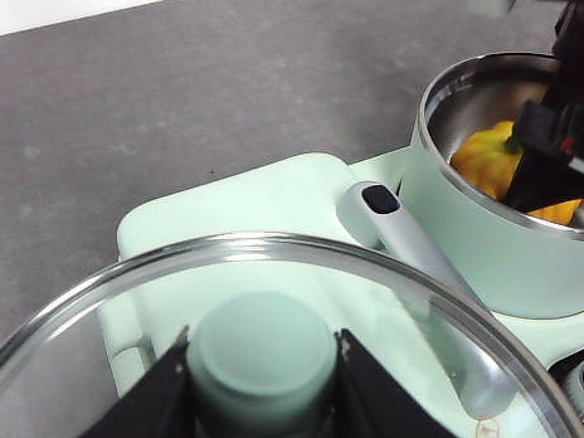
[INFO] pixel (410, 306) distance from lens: 17.3 cm
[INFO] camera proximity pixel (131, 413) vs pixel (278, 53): pixel (131, 413)
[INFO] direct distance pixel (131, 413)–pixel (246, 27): 62.4 cm
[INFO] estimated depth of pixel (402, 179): 39.6 cm
